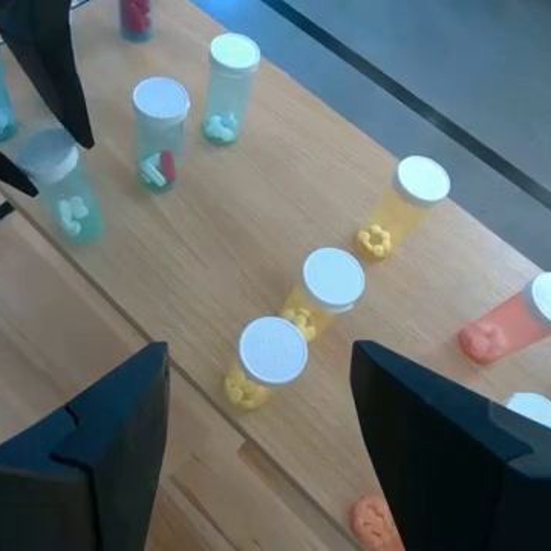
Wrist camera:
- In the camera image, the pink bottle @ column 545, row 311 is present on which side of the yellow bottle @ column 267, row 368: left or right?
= right
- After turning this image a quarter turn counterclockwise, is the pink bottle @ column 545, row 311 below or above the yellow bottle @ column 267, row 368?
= above
